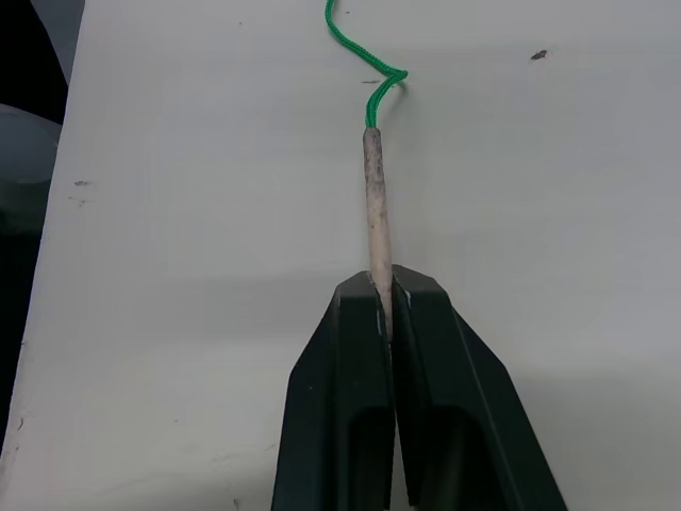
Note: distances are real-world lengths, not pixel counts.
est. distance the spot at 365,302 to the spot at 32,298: 8.6 centimeters
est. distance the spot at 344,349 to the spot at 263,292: 4.4 centimeters
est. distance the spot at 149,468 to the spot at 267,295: 4.5 centimeters
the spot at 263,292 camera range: 10.4 centimeters
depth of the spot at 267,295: 10.3 centimeters
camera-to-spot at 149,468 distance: 8.8 centimeters
